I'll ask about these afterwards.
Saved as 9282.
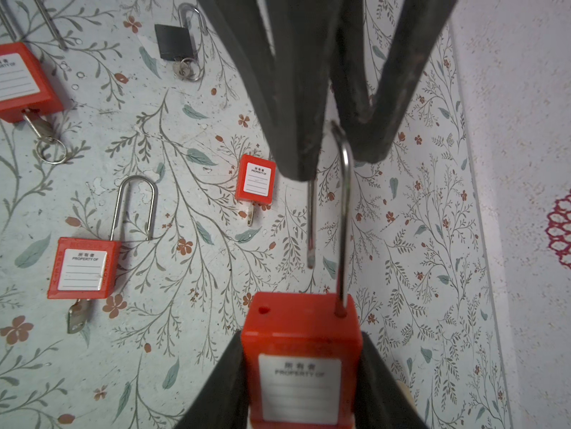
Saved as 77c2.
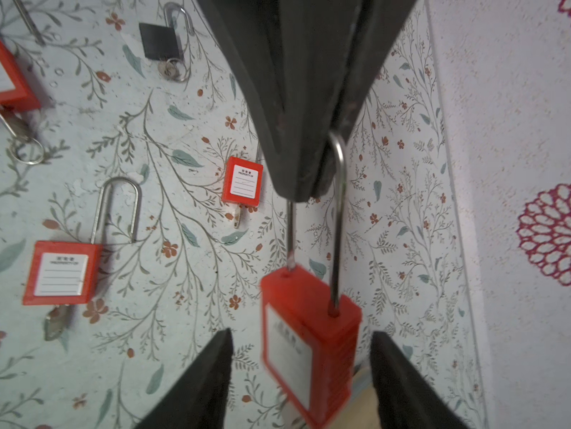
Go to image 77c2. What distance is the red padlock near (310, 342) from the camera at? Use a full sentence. The red padlock near (310, 342) sits 7.9 centimeters from the camera.
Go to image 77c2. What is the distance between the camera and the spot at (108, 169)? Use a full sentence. The camera sees the spot at (108, 169) at a depth of 23.4 centimeters.
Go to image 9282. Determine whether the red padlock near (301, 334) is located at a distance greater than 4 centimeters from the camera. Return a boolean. true
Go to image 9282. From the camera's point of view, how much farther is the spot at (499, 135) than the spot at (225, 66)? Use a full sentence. The extra depth of the spot at (499, 135) over the spot at (225, 66) is 16.0 centimeters.
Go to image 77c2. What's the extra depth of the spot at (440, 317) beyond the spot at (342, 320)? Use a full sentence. Relative to the spot at (342, 320), the spot at (440, 317) is further back by 35.7 centimeters.
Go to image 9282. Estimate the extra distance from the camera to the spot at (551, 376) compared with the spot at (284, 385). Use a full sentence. The additional distance from the camera to the spot at (551, 376), beyond the spot at (284, 385), is 34.6 centimeters.
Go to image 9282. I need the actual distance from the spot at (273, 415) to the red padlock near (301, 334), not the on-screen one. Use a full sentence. distance from the spot at (273, 415) to the red padlock near (301, 334) is roughly 3.3 centimeters
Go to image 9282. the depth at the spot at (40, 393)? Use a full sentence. The depth of the spot at (40, 393) is 21.3 centimeters.
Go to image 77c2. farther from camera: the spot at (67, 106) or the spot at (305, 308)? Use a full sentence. Of the spot at (67, 106) and the spot at (305, 308), the one farther from the camera is the spot at (67, 106).
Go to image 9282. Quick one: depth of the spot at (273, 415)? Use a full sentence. From the look of it, the spot at (273, 415) is 8.5 centimeters from the camera.
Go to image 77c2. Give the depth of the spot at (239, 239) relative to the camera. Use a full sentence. In camera coordinates, the spot at (239, 239) has a depth of 28.3 centimeters.
